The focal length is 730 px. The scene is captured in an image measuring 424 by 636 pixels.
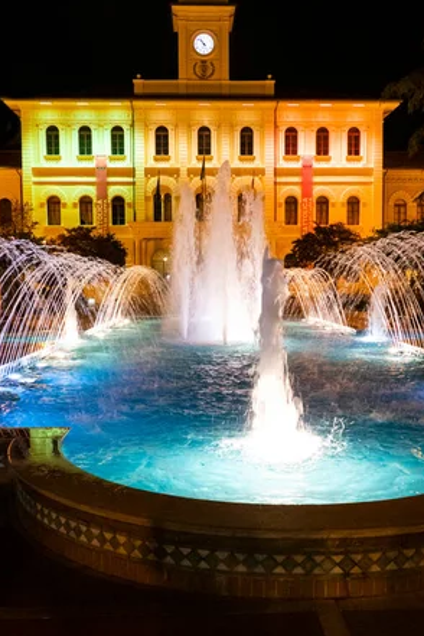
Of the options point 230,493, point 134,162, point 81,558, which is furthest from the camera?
point 134,162

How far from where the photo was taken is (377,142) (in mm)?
43215

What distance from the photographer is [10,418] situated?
862 centimetres

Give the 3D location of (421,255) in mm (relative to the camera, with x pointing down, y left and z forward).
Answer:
(-1832, -6206, 21628)

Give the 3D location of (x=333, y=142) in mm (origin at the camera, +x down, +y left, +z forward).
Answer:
(-10363, -7184, 43303)

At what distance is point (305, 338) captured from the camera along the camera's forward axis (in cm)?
1782

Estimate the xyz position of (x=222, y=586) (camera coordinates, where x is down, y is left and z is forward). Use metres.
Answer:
(1.51, -0.06, 4.08)

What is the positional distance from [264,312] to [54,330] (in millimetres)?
11429

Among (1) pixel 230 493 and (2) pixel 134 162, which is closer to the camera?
(1) pixel 230 493

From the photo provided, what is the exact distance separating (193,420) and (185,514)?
4.09 metres

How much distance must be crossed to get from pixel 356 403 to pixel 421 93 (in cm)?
1096

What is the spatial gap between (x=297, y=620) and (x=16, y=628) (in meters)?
1.44

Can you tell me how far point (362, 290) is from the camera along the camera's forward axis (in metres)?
31.1

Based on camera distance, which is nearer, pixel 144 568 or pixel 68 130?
pixel 144 568

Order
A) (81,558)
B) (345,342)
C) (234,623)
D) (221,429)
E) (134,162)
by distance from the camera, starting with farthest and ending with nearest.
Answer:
(134,162) → (345,342) → (221,429) → (81,558) → (234,623)

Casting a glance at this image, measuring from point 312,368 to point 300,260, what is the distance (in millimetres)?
23023

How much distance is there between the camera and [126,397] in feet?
32.0

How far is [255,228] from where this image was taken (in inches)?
965

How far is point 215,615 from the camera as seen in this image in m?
3.84

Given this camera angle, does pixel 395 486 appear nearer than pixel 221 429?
Yes

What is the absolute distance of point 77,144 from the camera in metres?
42.7

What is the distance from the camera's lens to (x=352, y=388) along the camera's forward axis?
10.4 m

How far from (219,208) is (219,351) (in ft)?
22.8
